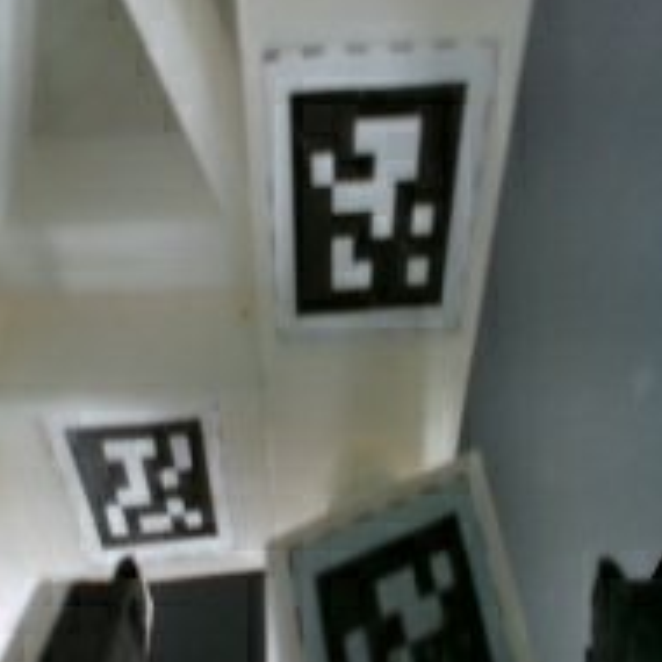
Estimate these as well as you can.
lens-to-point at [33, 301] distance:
3.5 inches.
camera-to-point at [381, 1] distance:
2.4 inches.
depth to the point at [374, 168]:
2.8 inches.
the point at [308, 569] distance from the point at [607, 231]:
7.3 inches.
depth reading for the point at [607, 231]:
8.6 inches.
